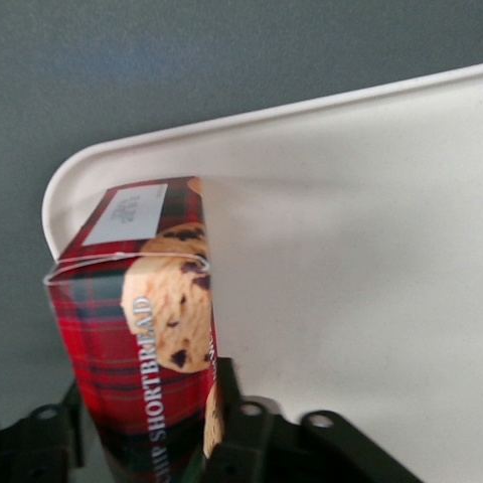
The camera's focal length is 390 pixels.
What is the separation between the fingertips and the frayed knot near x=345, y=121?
This photo doesn't show any frayed knot.
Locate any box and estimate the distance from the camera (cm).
x=146, y=321, 9.7 cm
